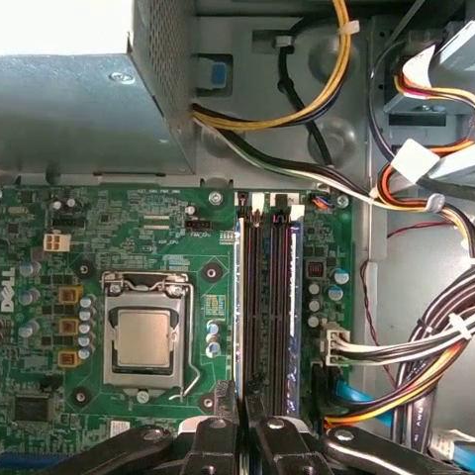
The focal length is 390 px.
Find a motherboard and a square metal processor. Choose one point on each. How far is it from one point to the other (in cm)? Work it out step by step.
Motherboard: at (103, 307), depth: about 22.8 cm
Square metal processor: at (142, 331), depth: about 22.3 cm
Gap in the image plane: about 2.7 cm
Depth gap = 22.8 - 22.3 = 0.5 cm
Total distance = sqrt(gap in the image plane^2 + depth gap^2) = sqrt(2.7^2 + 0.5^2) = 2.7 cm
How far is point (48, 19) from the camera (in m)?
0.089
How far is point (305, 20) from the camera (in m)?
0.235
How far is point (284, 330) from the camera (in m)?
0.215
